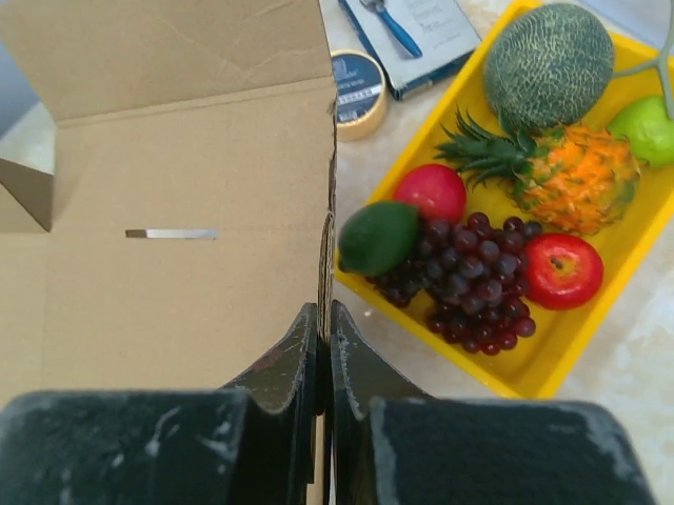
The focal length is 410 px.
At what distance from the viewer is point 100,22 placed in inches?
7.48

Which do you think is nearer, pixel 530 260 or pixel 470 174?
pixel 530 260

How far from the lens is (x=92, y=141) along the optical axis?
23.3 cm

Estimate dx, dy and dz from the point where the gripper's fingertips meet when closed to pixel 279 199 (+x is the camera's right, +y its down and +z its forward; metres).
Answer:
(-0.022, -0.046, 0.039)

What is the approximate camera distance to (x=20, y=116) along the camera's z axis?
685 mm

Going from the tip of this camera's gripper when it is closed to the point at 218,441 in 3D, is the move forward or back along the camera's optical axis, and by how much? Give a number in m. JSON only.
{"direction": "back", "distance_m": 0.118}

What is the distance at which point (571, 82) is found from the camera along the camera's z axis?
0.372 m

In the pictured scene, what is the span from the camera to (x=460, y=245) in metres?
0.361

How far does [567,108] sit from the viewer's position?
39.0 centimetres

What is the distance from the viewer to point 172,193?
213 mm

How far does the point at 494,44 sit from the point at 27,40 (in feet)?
1.304

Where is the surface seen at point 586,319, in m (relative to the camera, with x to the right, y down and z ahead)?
(0.227, 0.058, 0.373)

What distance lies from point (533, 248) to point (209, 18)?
33.6 cm

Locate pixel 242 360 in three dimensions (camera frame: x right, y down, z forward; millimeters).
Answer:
(-43, 47, 187)

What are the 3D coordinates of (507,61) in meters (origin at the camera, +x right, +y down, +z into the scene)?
(0.164, -0.188, 0.394)

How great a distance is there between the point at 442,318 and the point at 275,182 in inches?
11.26

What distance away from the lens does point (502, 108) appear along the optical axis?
1.369 feet

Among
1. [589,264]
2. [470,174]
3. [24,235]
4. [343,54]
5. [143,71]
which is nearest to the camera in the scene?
[143,71]

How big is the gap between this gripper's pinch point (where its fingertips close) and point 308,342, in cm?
4.6

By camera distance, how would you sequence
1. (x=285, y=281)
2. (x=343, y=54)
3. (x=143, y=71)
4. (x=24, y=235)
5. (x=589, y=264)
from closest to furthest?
(x=285, y=281) < (x=143, y=71) < (x=24, y=235) < (x=589, y=264) < (x=343, y=54)

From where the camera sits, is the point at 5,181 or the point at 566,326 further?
the point at 566,326

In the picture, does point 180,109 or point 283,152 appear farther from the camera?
point 180,109

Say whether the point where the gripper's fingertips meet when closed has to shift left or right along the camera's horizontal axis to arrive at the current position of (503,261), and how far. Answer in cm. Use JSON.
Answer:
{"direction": "right", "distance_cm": 14.9}

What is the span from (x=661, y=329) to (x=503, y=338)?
0.173m

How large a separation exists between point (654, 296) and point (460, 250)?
0.752 ft

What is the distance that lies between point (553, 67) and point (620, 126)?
106 mm

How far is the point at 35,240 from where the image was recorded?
23.5 centimetres
